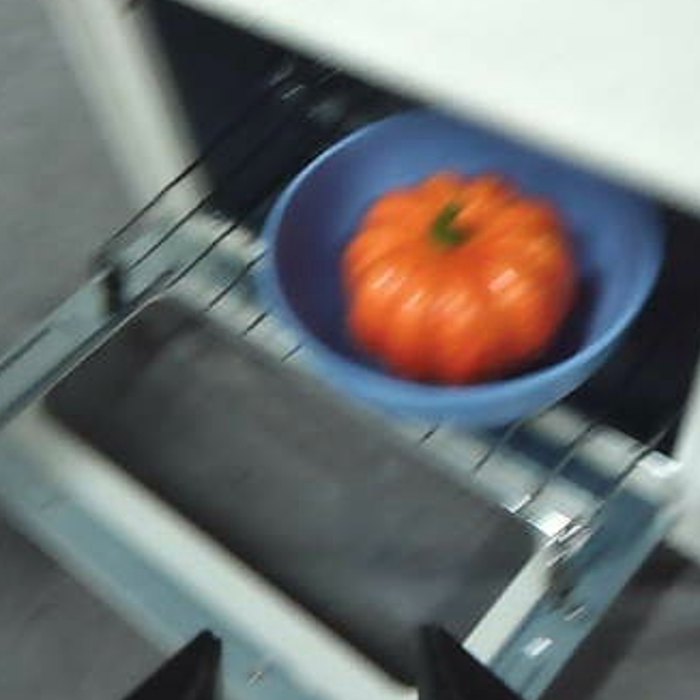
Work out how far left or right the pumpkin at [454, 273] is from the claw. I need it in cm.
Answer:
I'd say 4.7 centimeters right.
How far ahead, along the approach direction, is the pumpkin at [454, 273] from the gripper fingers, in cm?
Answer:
About 22.1 centimeters along the axis.
